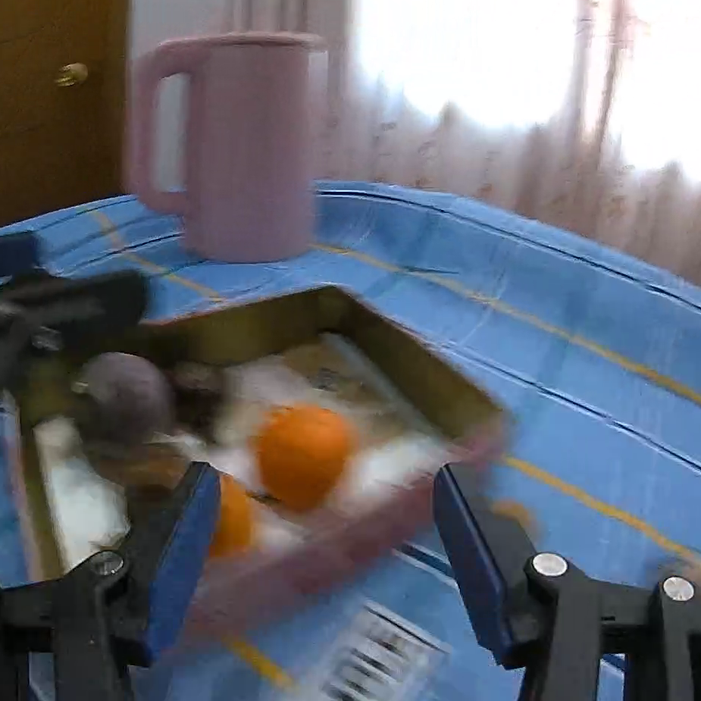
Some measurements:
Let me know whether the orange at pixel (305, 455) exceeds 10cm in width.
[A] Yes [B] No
B
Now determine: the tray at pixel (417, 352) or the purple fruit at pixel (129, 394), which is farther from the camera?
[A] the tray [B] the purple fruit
A
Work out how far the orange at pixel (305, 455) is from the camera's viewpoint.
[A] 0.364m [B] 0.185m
B
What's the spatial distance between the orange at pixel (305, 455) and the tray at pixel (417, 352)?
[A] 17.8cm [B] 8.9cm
B
